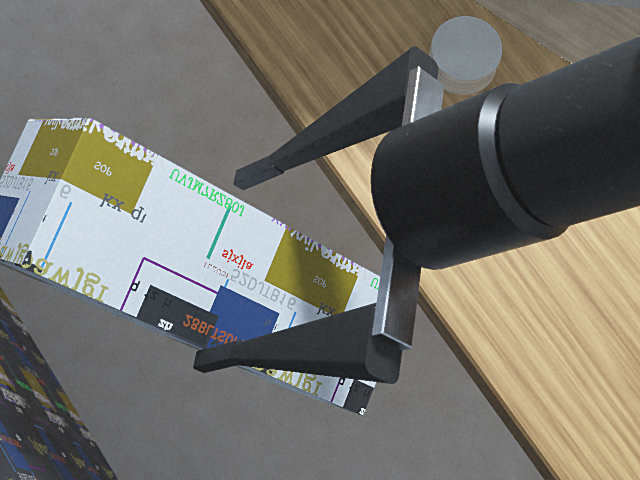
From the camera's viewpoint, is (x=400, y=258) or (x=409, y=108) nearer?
(x=400, y=258)

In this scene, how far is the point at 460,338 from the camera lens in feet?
2.036

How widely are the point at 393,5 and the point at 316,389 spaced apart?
0.283m

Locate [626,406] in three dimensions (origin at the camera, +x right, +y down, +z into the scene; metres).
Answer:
(0.176, 0.096, 0.610)

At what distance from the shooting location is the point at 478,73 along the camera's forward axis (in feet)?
2.116

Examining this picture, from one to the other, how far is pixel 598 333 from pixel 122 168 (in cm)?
31.5

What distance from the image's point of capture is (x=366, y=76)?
2.190 ft

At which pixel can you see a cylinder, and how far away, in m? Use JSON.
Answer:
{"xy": [466, 54], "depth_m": 0.648}

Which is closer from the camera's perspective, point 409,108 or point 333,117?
point 409,108

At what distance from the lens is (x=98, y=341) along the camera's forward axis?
1382 mm

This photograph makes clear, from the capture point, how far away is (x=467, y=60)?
0.647 metres

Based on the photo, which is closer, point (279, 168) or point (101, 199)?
point (101, 199)

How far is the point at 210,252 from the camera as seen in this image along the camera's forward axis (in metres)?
0.474

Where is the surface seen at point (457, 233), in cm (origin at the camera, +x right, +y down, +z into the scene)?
(4.9, -0.2, 37.4)

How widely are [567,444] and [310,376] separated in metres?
0.179

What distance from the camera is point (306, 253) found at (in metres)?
0.504

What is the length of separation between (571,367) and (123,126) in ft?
3.200

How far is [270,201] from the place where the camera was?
143.7cm
